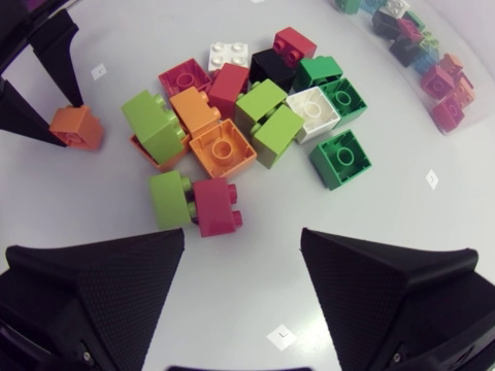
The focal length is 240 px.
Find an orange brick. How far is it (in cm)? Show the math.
Pixel: (224, 150)
Edges: (201, 164), (244, 138)
Span in the image = √((244 − 201)² + (164 − 138)²) = 50 px
Physical span ≈ 3.4 cm
Depth = focal length × physical span ÷ span in the image = 240 × 3.4 ÷ 50 = 16.3 cm
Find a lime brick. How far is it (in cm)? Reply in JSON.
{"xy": [170, 186], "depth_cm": 12.9}
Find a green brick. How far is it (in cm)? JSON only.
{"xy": [338, 158], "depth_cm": 15.0}
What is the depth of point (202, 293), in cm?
14.1
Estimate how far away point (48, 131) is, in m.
0.12
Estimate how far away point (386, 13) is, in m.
0.17
